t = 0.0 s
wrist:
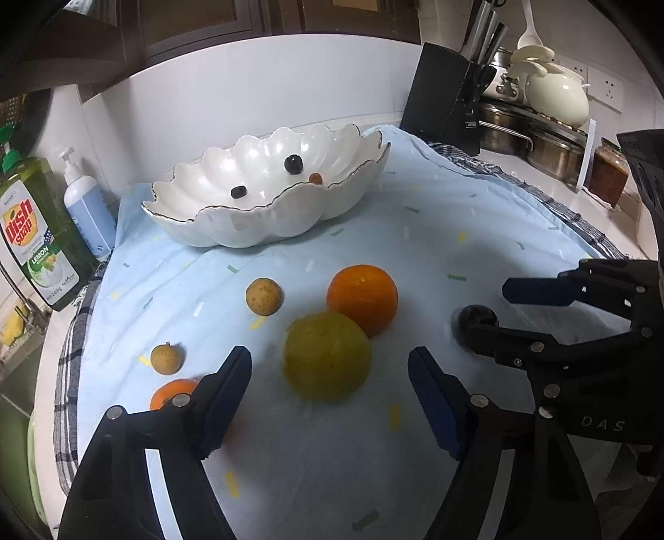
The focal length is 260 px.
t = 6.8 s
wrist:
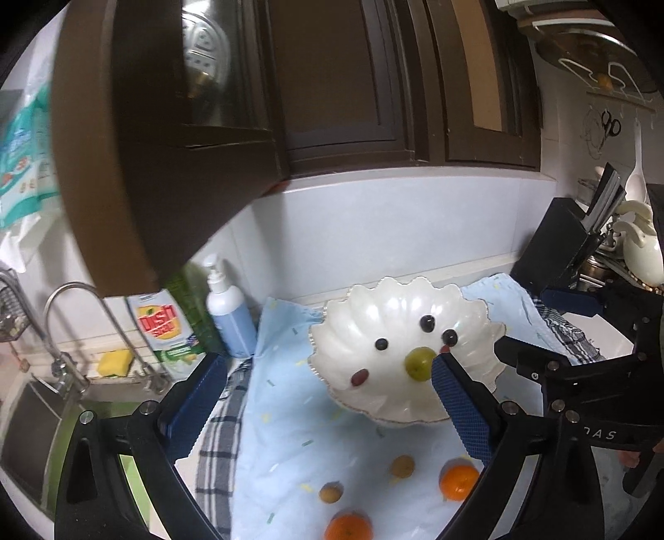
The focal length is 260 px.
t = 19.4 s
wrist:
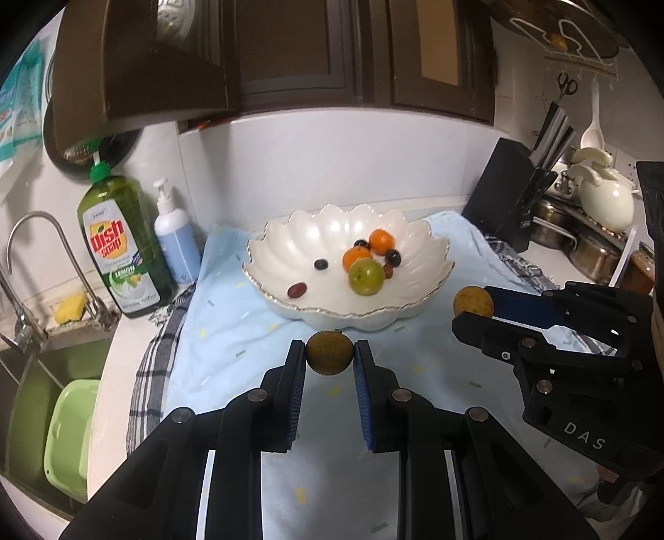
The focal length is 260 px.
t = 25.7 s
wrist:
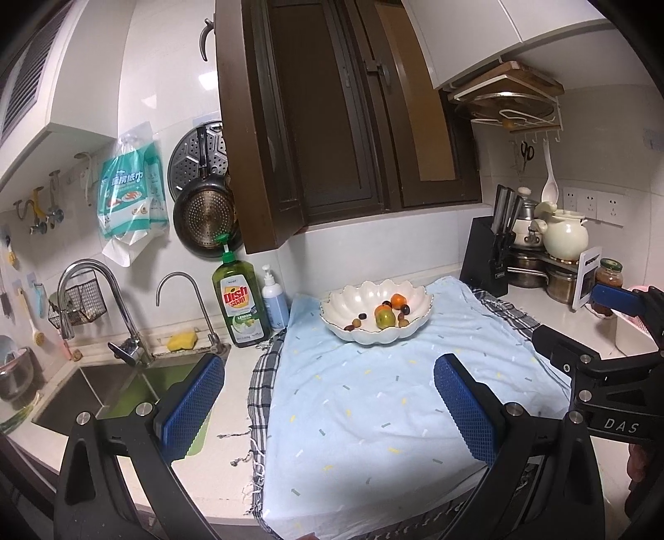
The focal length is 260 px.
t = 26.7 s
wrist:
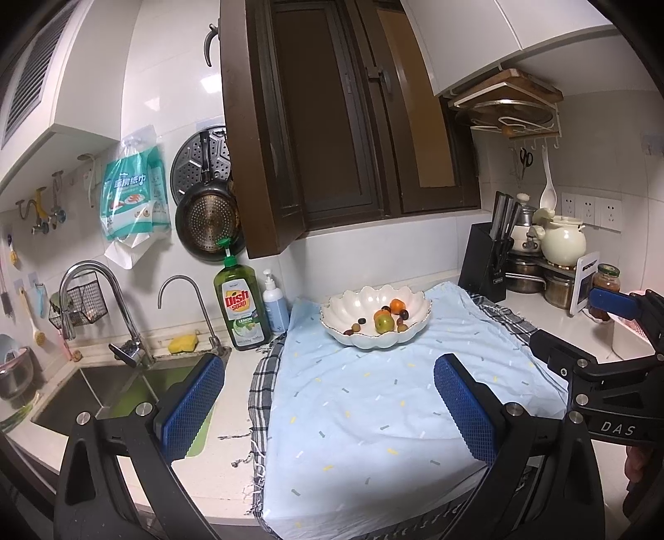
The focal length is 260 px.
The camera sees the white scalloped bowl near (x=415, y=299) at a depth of 0.671 meters.
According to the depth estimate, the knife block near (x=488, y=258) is 0.622 meters from the camera.
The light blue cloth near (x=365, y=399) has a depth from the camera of 0.426 meters.
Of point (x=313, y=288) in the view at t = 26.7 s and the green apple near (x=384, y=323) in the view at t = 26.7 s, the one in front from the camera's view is the green apple near (x=384, y=323) in the view at t = 26.7 s.
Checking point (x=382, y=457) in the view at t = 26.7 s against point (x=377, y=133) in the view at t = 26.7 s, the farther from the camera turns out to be point (x=377, y=133) in the view at t = 26.7 s.
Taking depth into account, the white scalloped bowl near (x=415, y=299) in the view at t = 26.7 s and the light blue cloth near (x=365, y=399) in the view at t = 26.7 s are 0.341 meters apart.
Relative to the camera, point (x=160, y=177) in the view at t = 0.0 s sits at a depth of 0.321 meters.
